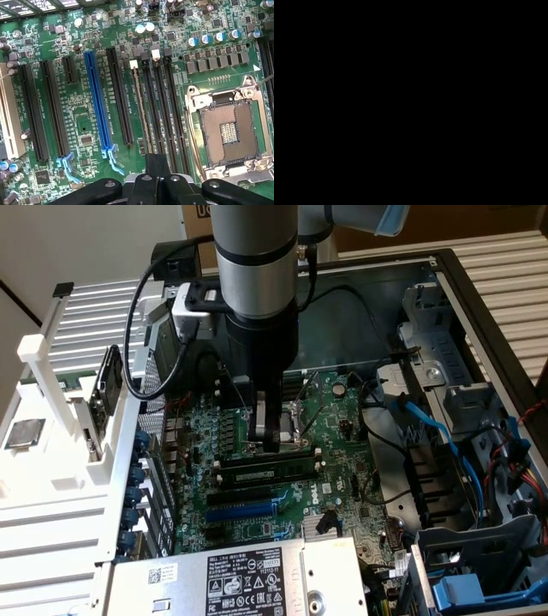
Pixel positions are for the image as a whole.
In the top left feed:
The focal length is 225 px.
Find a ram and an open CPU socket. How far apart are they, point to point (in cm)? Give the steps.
Ram: at (140, 108), depth ~ 21.3 cm
Open CPU socket: at (229, 130), depth ~ 21.6 cm
Difference across the image ~ 8.9 cm
Depth difference = 21.6 - 21.3 = 0.3 cm
Straight-line distance = sqrt(difference across the image**2 + depth difference**2) = sqrt(8.9**2 + 0.3**2) = 8.9 cm
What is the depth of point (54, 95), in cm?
20.9
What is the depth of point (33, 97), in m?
0.21
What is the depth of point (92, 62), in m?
0.20
